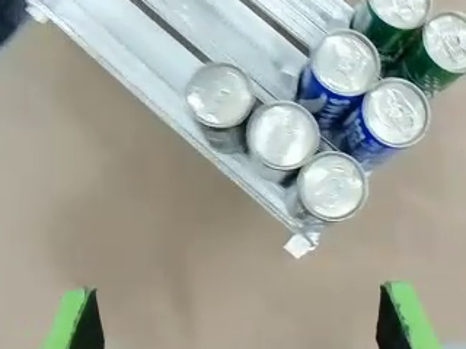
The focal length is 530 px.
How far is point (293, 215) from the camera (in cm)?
46.9
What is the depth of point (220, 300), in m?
0.485
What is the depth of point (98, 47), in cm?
52.4
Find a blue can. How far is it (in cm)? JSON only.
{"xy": [344, 69], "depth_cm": 37.9}
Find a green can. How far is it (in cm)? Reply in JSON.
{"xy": [444, 54], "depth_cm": 38.2}
